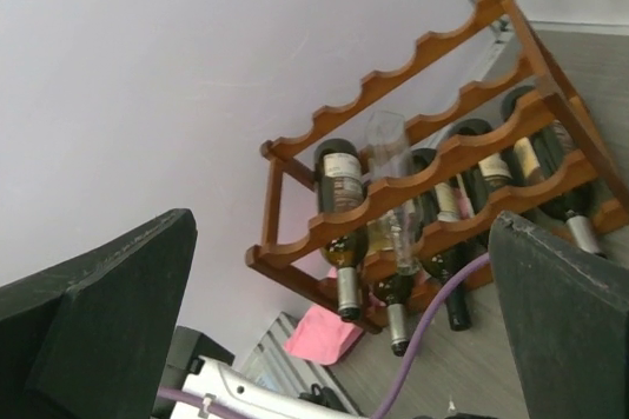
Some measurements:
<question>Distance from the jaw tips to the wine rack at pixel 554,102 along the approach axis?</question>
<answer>That'd be 26.6 cm.</answer>
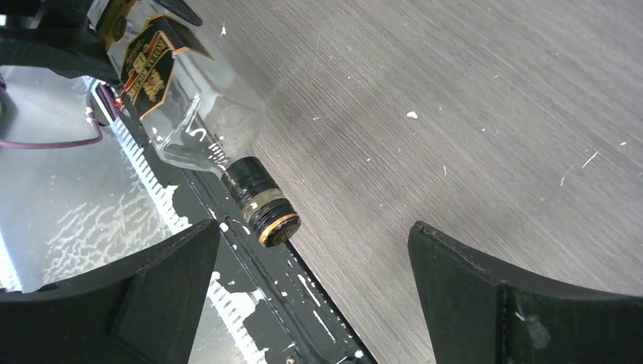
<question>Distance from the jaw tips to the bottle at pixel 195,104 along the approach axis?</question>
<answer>That'd be 8.7 cm.</answer>
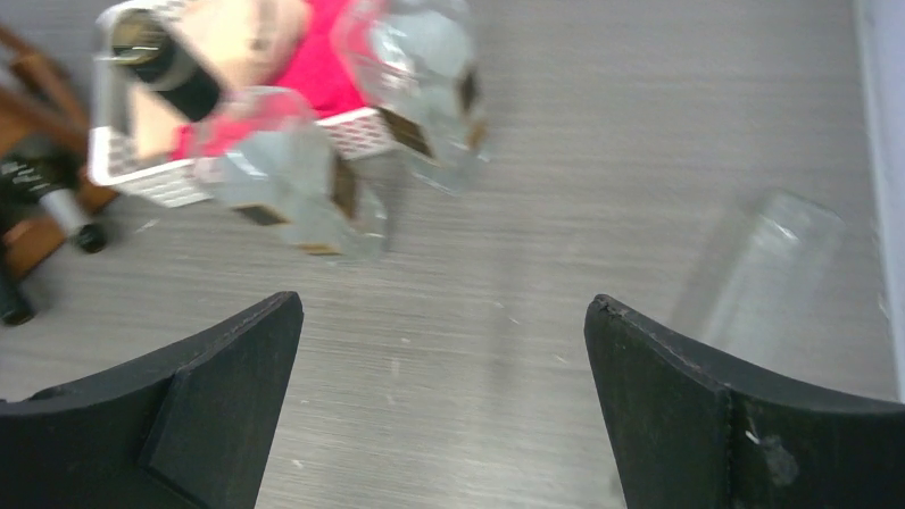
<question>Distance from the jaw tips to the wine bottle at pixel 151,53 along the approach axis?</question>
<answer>That'd be 11.2 cm.</answer>
